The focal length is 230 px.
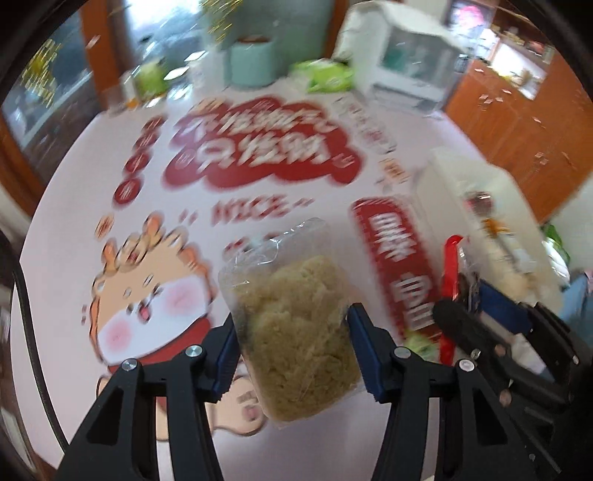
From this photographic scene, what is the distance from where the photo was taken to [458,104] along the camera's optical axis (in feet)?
4.275

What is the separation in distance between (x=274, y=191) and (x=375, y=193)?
141mm

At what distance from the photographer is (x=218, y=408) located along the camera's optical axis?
0.534 feet

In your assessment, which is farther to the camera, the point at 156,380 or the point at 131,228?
the point at 131,228

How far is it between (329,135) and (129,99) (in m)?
0.500

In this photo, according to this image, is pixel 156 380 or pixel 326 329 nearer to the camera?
pixel 156 380

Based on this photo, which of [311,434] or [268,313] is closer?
[268,313]

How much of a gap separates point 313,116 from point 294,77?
0.623 ft

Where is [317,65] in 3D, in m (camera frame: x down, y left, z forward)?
(-0.430, -0.051, 0.399)

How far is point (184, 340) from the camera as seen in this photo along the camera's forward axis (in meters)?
0.188

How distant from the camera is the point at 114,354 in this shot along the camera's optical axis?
0.166 meters

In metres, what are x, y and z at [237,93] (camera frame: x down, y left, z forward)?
(-0.358, 0.130, 0.416)

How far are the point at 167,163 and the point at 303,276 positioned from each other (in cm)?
30.8

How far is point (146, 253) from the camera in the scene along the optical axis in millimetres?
224

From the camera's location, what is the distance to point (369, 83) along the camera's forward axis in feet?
1.282

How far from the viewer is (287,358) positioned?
9.0cm

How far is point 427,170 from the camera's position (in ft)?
0.857

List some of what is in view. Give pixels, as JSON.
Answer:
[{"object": "red-edged packet", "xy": [451, 266]}]
